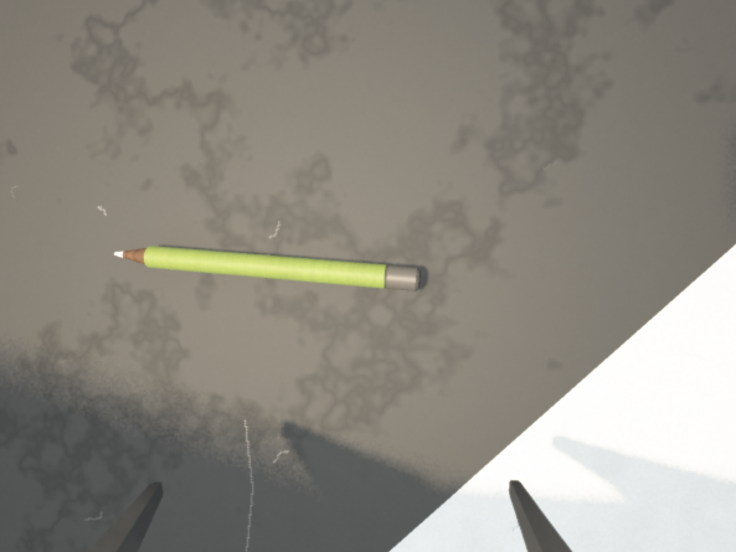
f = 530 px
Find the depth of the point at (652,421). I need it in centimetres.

18.6 cm

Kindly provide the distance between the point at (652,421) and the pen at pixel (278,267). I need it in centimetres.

14.3 cm

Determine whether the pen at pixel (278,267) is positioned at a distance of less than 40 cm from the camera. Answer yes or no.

yes

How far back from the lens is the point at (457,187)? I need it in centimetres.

19.3 cm

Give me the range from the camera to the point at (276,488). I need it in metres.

0.213 m

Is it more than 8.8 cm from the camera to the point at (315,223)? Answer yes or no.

yes

